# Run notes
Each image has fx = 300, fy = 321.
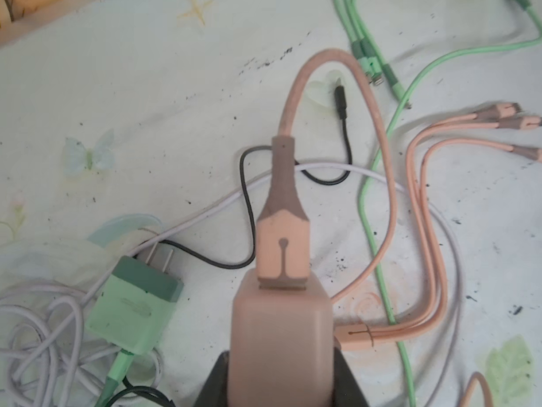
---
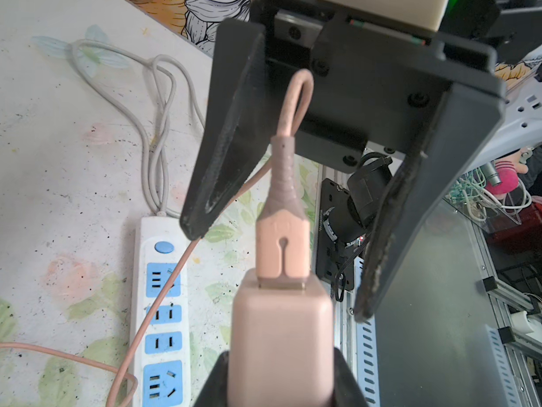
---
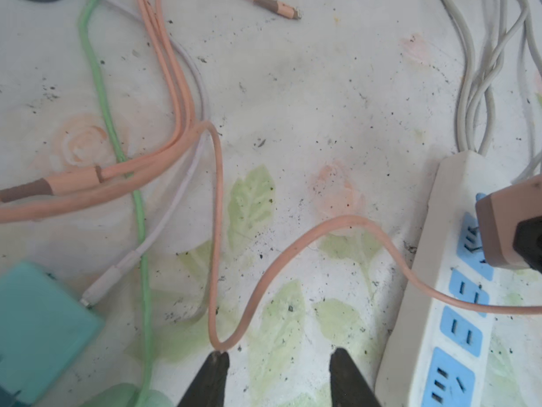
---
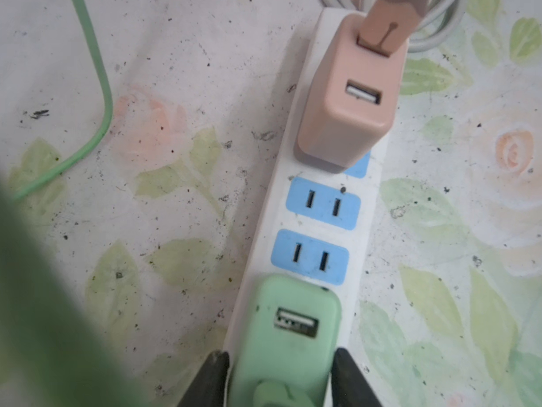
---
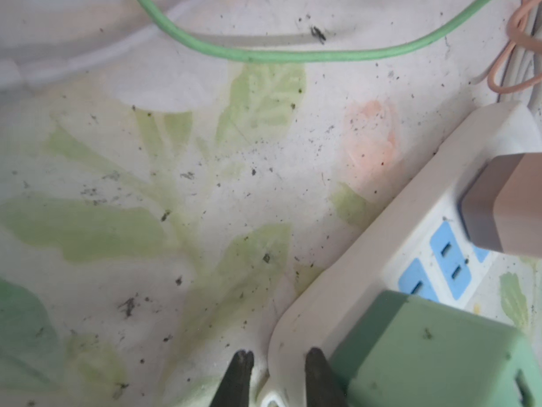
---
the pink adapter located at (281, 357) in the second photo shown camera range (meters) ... 0.071
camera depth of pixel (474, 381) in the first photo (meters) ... 0.188
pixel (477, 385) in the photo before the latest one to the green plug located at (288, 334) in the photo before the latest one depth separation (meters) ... 0.070
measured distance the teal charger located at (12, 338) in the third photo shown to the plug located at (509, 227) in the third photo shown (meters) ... 0.234
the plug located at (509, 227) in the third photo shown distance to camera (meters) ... 0.161
